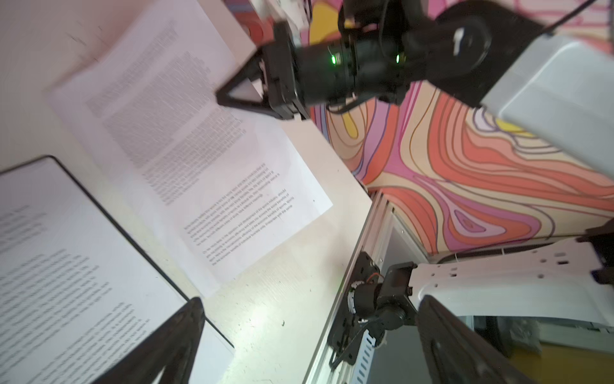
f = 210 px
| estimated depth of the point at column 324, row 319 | 39.1 cm |
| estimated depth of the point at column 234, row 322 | 29.9 cm |
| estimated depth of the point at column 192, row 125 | 27.0 cm |
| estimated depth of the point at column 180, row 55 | 26.2 cm |
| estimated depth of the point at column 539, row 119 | 17.6 cm |
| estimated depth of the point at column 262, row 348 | 31.2 cm |
